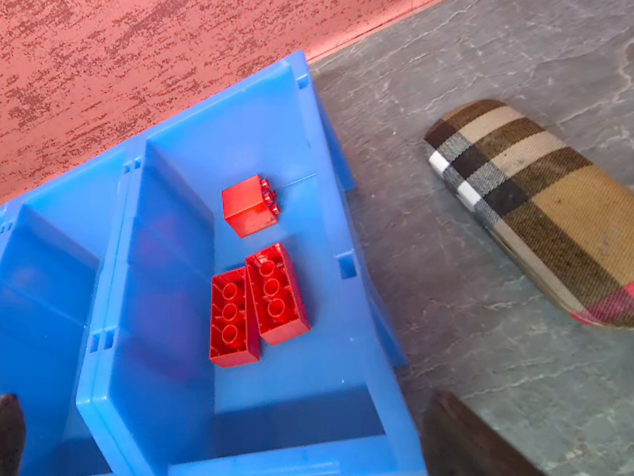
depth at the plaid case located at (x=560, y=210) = 26 centimetres
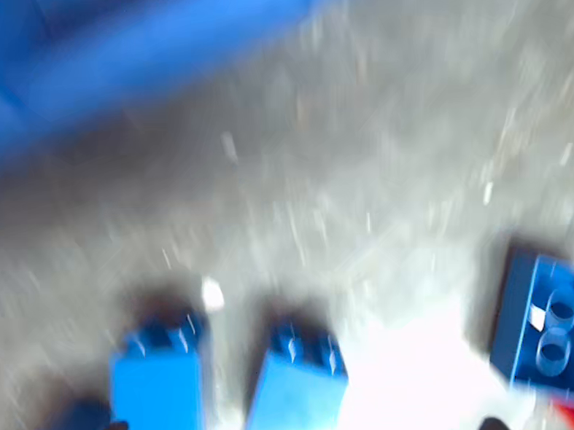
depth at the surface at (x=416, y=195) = 21 centimetres
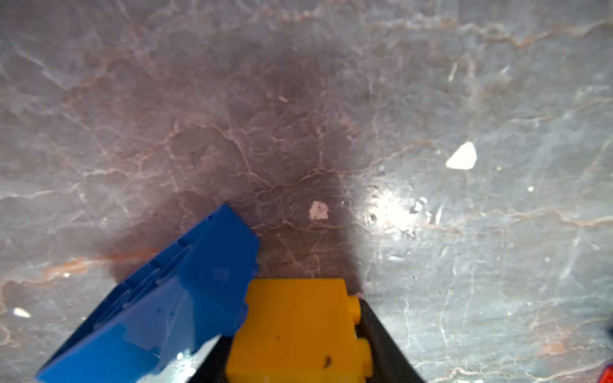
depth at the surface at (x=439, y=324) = 10 centimetres
